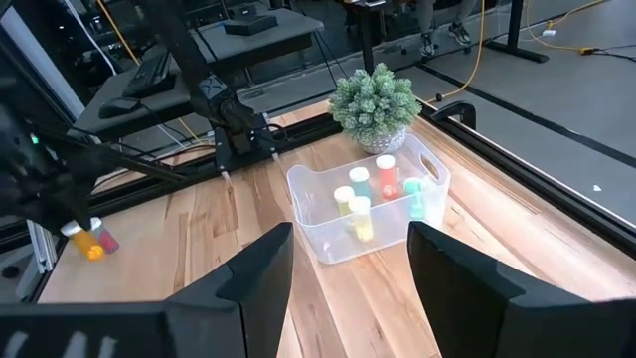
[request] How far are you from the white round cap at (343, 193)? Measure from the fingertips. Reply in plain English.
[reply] Distance is 312 mm.
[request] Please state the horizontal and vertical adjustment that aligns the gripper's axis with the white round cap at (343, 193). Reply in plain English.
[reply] It's 12 mm right and 111 mm down in the gripper's frame.
